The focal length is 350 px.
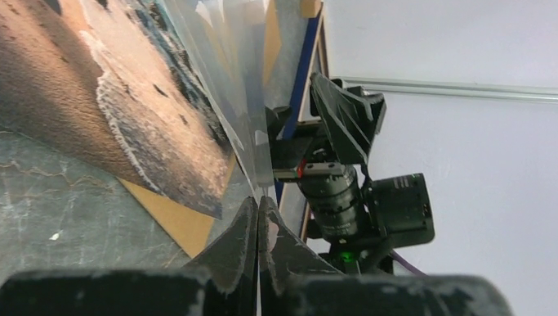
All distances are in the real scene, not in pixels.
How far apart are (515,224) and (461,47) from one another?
42.3cm

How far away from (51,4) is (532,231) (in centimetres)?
96.8

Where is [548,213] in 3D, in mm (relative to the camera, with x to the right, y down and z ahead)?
(607, 125, 817)

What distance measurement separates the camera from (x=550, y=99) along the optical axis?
2.957 feet

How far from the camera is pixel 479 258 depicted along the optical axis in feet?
2.661

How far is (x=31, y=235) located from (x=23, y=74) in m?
0.070

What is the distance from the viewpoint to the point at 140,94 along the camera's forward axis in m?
0.206

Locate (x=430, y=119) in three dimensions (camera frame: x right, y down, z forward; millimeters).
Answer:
(397, -100, 950)

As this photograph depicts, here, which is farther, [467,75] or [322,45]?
[467,75]

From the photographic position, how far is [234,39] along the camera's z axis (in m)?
0.329

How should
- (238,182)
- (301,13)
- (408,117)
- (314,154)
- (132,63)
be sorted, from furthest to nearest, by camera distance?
(408,117), (301,13), (238,182), (314,154), (132,63)

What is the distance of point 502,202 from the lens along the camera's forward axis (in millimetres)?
845

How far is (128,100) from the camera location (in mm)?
197

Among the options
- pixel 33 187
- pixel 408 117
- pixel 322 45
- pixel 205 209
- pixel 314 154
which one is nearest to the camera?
pixel 33 187

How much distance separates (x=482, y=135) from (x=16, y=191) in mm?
989

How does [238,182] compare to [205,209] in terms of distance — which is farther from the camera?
[238,182]

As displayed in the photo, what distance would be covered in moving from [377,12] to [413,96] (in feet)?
0.989

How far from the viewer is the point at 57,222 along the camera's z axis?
0.165 metres

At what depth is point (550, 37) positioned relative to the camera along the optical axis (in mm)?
755

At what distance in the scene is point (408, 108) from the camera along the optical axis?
0.972m

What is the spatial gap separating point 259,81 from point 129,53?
21.5cm

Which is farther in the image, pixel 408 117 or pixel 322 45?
pixel 408 117

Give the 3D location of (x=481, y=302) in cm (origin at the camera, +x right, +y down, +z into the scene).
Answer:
(1.9, 1.3, 3.3)
